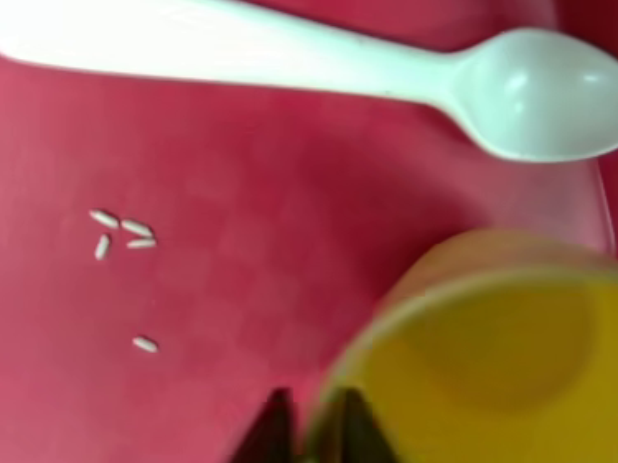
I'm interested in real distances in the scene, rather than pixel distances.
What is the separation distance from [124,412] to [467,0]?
0.142 m

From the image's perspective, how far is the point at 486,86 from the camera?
130mm

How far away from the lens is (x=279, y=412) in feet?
0.267

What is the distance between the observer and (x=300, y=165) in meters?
0.137

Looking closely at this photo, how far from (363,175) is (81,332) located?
8.4 centimetres

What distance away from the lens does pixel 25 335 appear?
0.137m

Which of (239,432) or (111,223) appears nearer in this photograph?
(111,223)

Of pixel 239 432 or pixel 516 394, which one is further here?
pixel 239 432

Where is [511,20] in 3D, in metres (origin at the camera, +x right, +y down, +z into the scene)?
(0.052, -0.054, 0.135)

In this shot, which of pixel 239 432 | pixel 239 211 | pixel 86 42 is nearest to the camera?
pixel 86 42

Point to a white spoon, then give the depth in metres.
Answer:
(285, 61), 0.124 metres

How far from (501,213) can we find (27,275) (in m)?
0.127

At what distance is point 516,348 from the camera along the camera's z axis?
0.132m

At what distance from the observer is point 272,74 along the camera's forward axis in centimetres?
12.5

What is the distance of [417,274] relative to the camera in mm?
144

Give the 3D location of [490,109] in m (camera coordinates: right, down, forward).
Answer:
(0.046, -0.031, 0.133)

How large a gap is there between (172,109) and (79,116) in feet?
0.068

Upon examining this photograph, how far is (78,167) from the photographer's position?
127 millimetres
